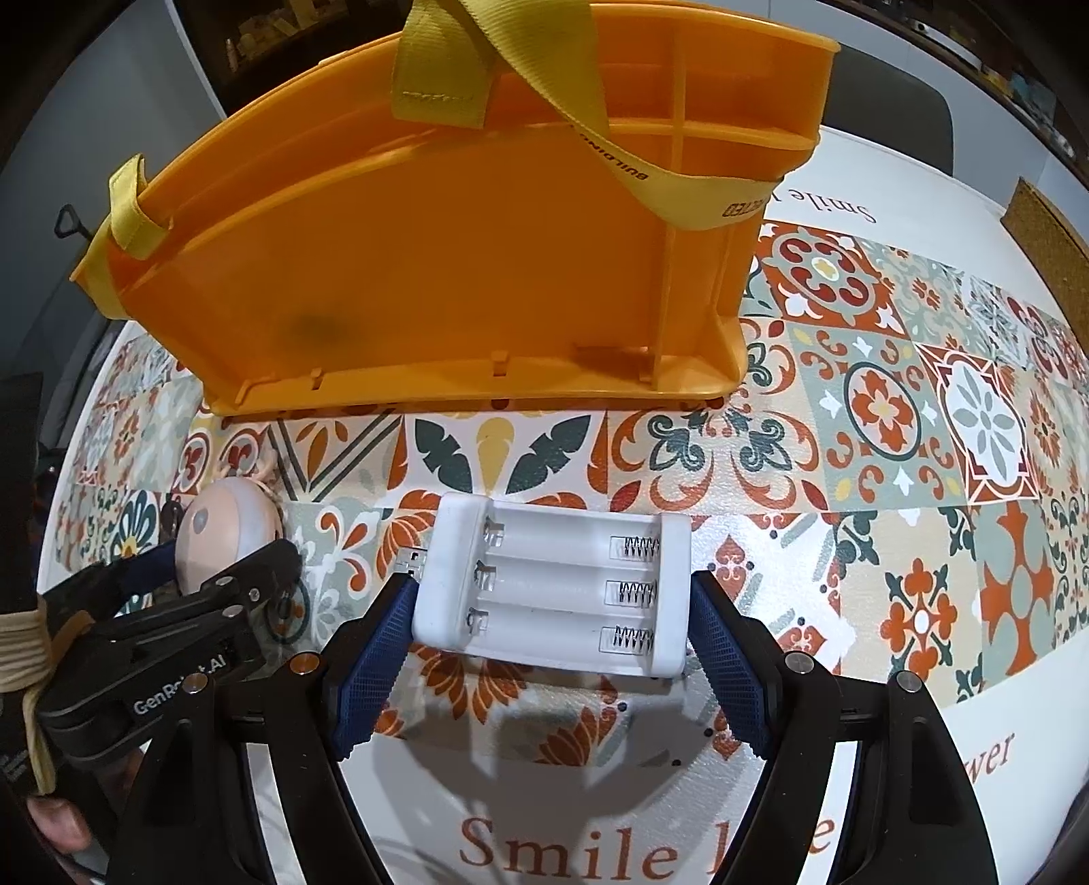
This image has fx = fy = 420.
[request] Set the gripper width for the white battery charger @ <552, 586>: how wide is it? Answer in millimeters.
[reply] 46 millimeters, roughly.
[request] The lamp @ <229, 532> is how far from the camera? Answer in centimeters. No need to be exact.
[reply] 14 centimeters from the camera.
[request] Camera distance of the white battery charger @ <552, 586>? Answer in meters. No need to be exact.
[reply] The depth is 0.12 meters.
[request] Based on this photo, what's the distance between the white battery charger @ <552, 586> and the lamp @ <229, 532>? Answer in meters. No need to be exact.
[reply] Around 0.14 meters, point to point.
